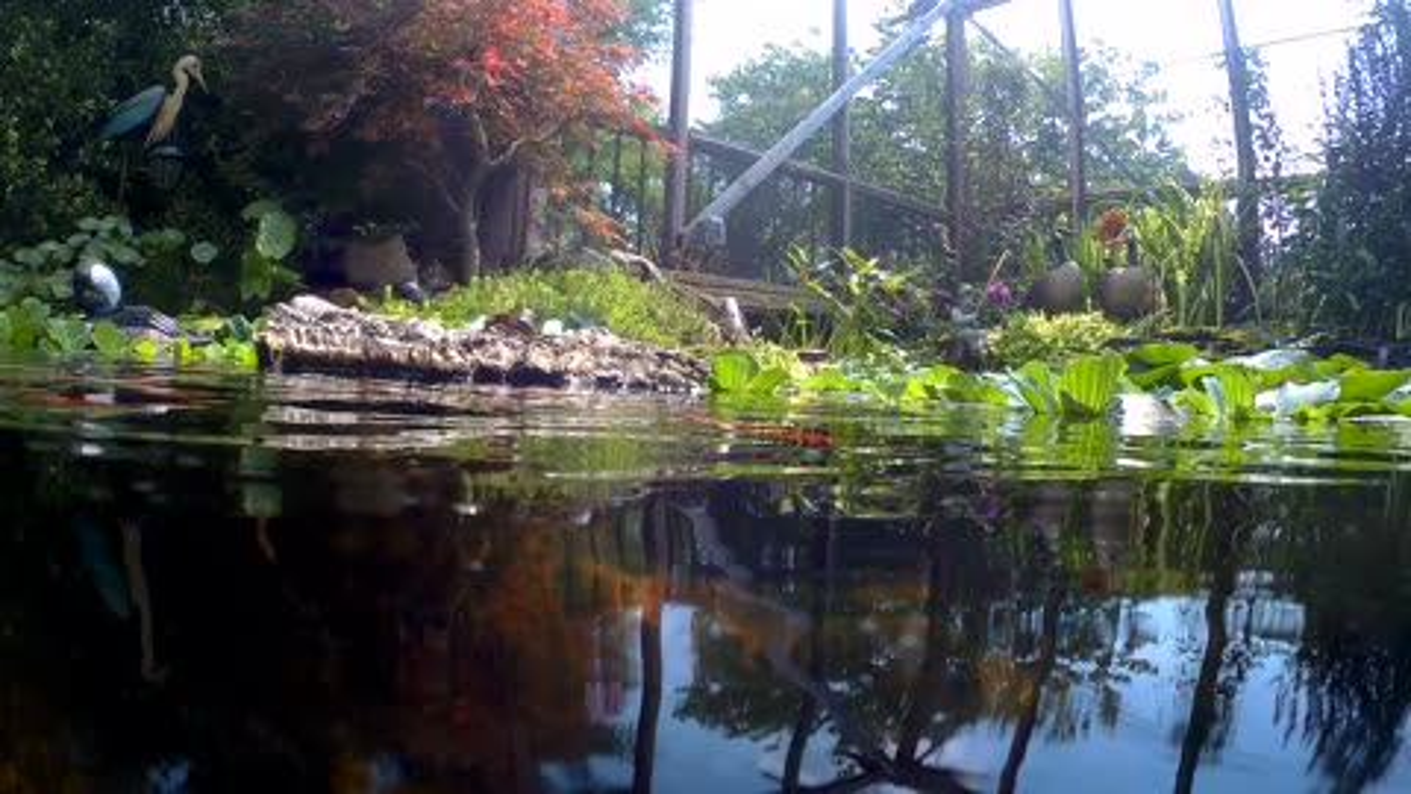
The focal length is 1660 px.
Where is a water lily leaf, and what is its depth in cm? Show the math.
Location: (1274, 360)
Endpoints: (1227, 363), (1312, 357)
Size in pixels = sqrt((1312 - 1227)^2 + (363 - 357)^2) = 85 px
Real size: about 21.3 cm
Distance from the camera = focal length * real size / size in pixels = 1660 * 21.3 / 85 = 416.0 cm
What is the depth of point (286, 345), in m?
4.030
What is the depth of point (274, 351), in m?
4.021
